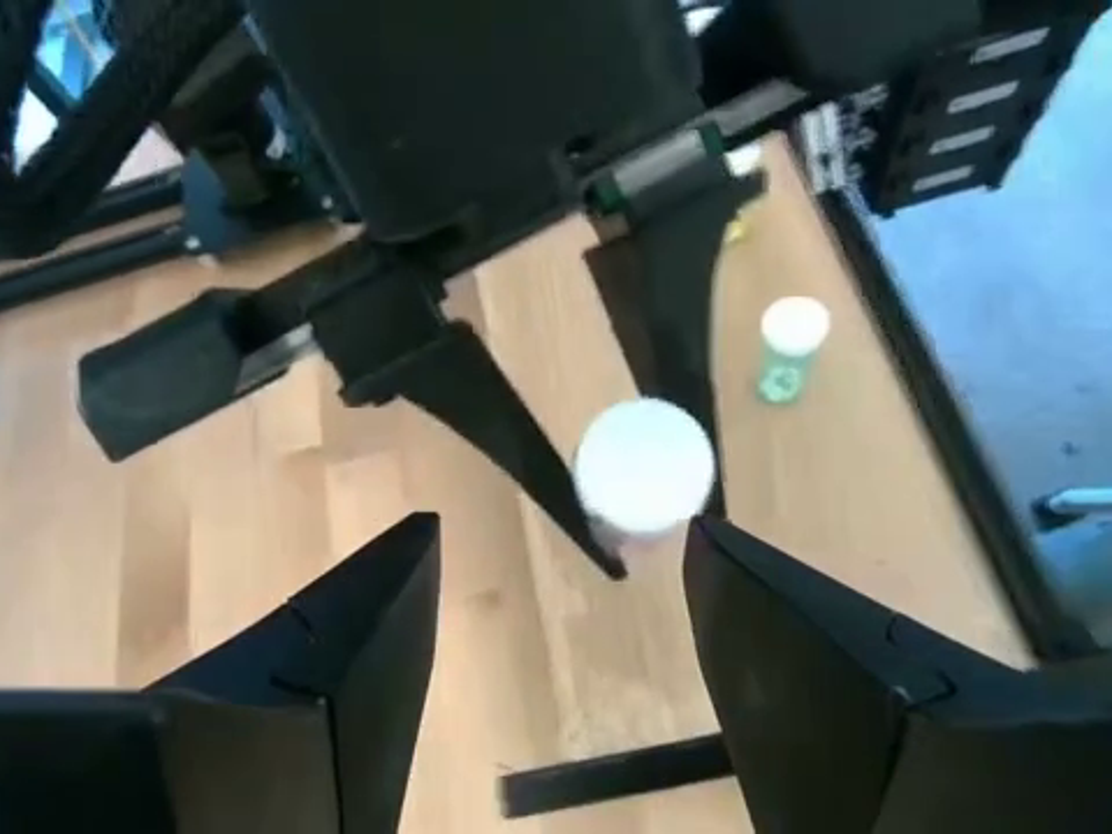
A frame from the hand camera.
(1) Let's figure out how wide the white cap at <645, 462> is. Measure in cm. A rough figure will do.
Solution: 3 centimeters
